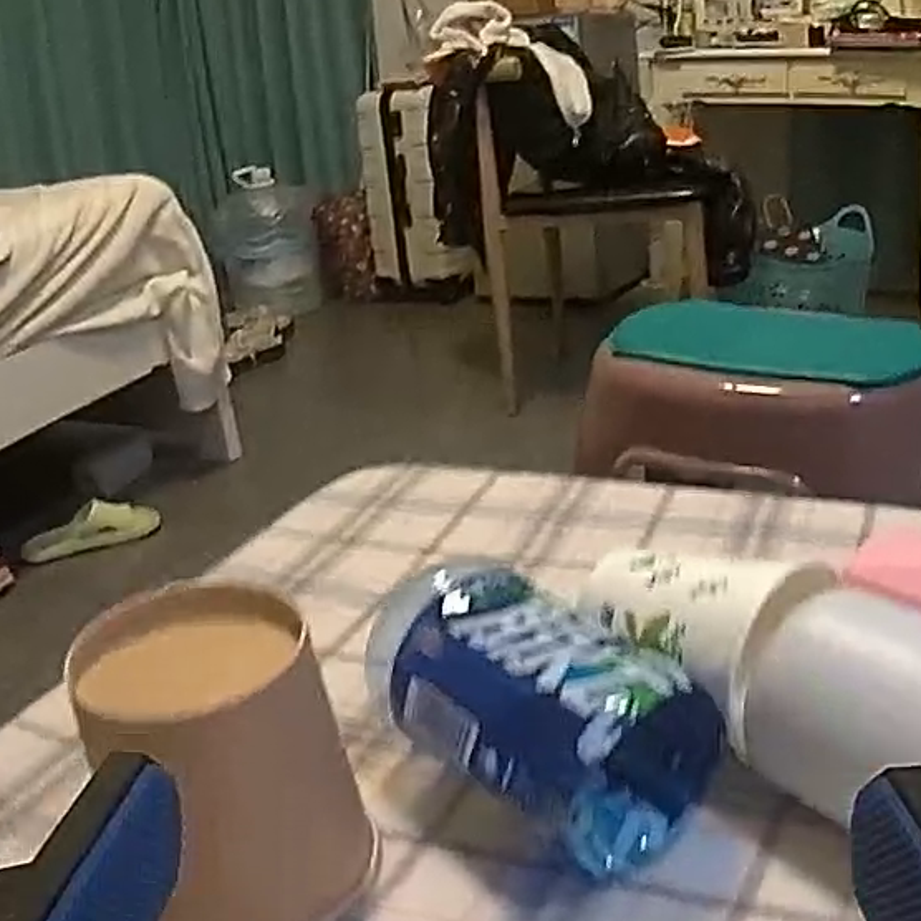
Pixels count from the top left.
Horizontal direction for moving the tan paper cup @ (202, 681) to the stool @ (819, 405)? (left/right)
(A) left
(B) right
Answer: (B)
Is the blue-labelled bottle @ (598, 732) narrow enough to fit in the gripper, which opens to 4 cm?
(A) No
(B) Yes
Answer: (A)
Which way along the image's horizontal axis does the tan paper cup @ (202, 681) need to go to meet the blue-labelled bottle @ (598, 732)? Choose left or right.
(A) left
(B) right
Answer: (B)
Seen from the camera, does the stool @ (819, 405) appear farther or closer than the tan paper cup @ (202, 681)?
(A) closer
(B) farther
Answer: (B)
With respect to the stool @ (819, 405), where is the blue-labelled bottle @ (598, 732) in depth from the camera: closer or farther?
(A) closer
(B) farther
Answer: (A)
